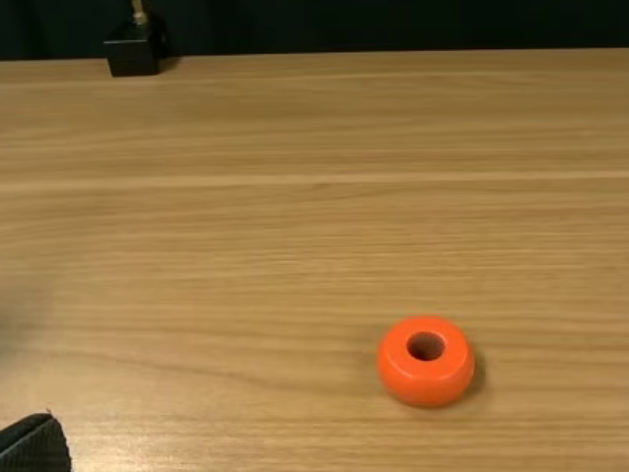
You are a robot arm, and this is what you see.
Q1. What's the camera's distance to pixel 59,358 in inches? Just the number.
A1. 12

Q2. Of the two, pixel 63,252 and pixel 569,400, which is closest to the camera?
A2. pixel 569,400

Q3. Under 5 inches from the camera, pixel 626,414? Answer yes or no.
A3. No.

